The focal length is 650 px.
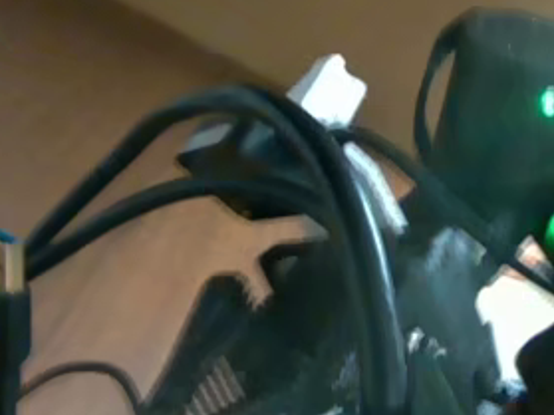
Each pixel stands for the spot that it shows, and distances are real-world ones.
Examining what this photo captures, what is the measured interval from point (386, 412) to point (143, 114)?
2.281 feet

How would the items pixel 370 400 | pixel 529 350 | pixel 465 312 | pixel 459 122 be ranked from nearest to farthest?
pixel 370 400
pixel 465 312
pixel 459 122
pixel 529 350

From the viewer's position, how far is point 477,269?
25.5cm

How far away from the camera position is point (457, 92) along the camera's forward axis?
25.0cm

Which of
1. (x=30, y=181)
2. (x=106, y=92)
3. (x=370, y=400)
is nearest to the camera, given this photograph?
(x=370, y=400)

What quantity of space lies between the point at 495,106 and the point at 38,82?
0.573m

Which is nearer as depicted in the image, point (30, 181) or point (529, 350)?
point (529, 350)

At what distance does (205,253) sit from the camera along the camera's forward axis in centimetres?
60.7

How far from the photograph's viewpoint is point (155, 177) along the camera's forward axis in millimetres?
660

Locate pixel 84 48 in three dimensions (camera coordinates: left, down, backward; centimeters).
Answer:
(22.1, -18.7, -79.4)

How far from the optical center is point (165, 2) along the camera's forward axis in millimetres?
947

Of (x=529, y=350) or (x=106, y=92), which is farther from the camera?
(x=106, y=92)

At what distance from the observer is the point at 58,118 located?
2.192 feet

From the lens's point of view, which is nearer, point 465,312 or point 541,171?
point 465,312

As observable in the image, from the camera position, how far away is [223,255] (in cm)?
61.5

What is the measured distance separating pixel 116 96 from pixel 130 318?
12.43 inches

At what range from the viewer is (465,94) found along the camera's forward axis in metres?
0.245

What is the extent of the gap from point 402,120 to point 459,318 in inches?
31.08

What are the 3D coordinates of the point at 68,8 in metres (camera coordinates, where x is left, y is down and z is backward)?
(0.259, -0.252, -0.856)

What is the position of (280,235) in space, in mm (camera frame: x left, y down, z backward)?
(-6, 28, -678)

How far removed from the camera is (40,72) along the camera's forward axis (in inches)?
28.16

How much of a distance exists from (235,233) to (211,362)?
39.1 centimetres

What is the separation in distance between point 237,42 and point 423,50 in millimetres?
275
